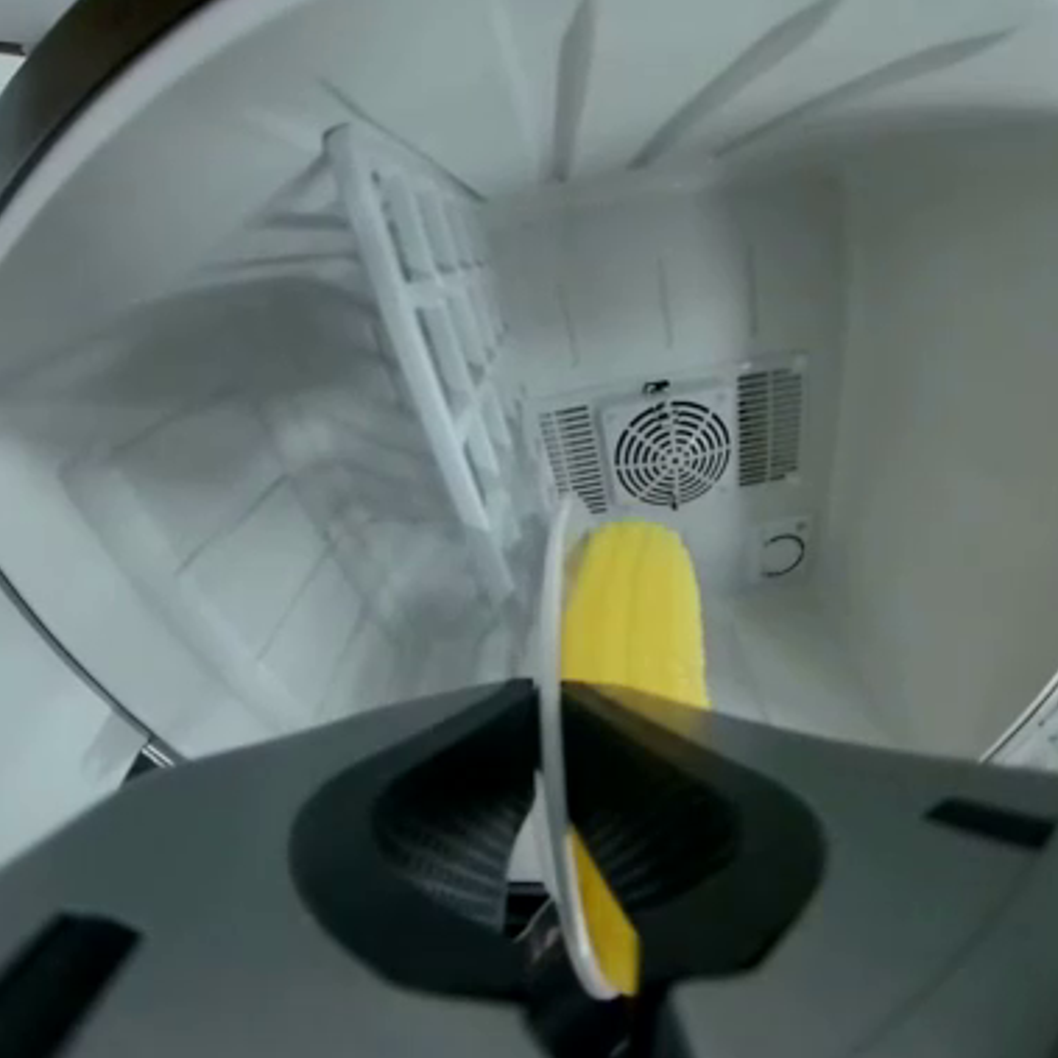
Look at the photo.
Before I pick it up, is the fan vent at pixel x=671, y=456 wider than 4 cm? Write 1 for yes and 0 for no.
1
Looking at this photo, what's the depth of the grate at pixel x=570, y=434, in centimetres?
28.4 cm.
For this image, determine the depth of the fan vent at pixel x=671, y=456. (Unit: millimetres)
The depth is 278 mm.
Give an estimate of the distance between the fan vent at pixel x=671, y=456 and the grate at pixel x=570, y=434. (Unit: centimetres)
I get 7.0 cm.
